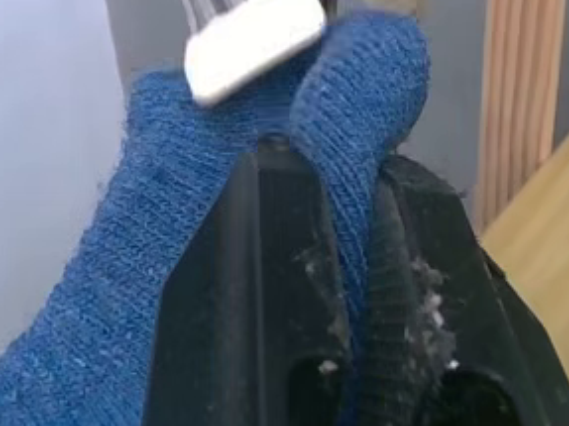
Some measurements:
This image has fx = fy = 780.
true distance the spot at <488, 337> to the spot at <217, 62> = 6.4cm.
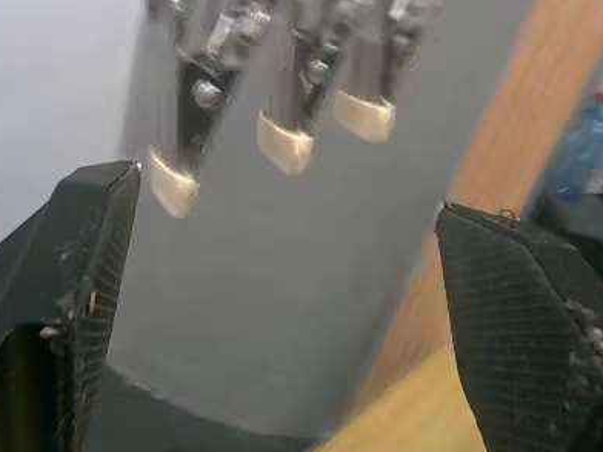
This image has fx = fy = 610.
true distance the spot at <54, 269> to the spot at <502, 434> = 5.9cm.
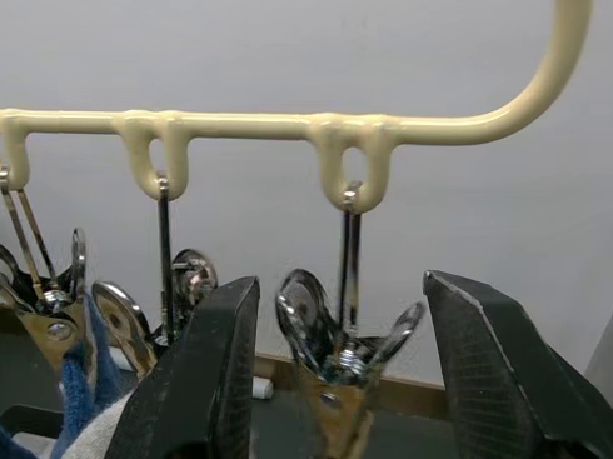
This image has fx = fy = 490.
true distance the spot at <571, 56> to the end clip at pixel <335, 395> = 10.3cm.
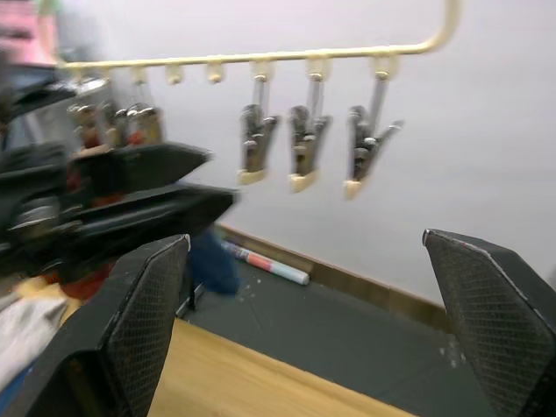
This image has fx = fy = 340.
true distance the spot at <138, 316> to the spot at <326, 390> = 33.2cm.
